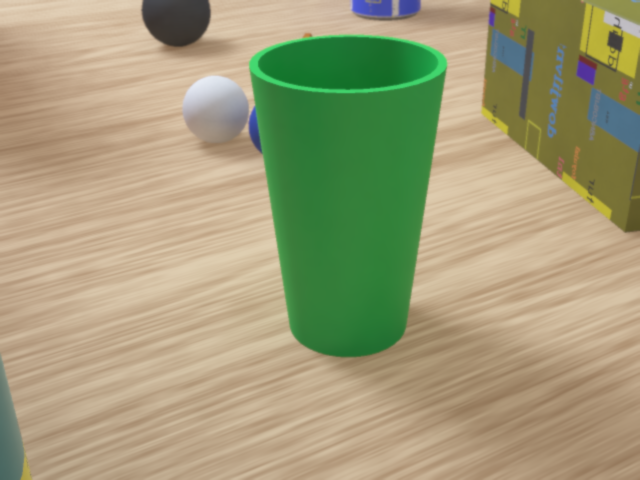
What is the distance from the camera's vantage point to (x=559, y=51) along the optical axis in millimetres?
429

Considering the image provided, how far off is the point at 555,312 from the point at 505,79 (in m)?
0.20

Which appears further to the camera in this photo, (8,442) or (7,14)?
(7,14)

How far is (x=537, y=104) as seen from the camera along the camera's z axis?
45.9 centimetres

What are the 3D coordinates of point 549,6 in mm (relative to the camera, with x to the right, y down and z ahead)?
(121, -123, 433)

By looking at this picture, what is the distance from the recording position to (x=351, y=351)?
0.31m

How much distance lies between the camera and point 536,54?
453 millimetres

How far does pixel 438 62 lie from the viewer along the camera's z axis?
276 millimetres

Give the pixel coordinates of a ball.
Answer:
(215, 109)

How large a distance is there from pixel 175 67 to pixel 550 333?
1.352ft

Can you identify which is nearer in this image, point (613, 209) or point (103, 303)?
point (103, 303)

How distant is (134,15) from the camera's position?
78.7 cm

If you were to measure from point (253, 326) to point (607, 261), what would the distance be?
163 millimetres

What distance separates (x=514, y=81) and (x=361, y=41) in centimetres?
20.3

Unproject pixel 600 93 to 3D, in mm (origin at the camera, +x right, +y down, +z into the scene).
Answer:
(135, -71, 396)

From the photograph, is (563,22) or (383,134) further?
(563,22)

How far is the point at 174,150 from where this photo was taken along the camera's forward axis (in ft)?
1.61

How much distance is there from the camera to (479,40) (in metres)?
0.69
